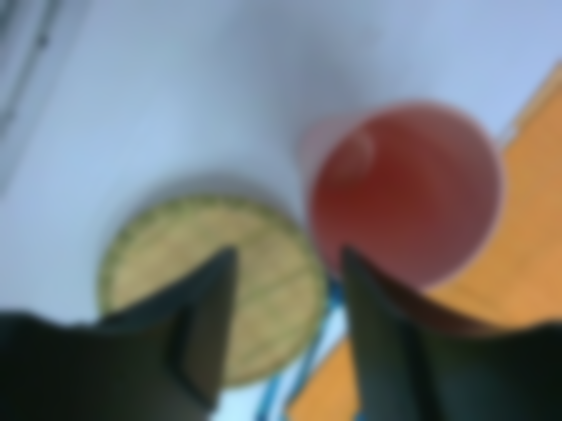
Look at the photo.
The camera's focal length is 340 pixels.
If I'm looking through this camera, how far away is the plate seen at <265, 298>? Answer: 28.5 centimeters
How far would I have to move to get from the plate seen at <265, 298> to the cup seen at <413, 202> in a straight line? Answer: 14.6 centimeters
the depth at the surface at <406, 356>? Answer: 6.5 centimeters
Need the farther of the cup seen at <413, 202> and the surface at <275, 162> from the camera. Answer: The surface at <275, 162>
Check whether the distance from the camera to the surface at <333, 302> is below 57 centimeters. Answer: Yes
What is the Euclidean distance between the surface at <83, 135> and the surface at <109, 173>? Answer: 3.1 centimeters
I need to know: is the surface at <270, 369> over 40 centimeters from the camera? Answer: No
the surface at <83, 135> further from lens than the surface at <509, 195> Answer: No
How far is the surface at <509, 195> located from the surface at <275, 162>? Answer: 19.8 centimeters
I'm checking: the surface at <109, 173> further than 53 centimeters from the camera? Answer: No
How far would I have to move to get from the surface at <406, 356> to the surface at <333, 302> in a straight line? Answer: 24.4 centimeters
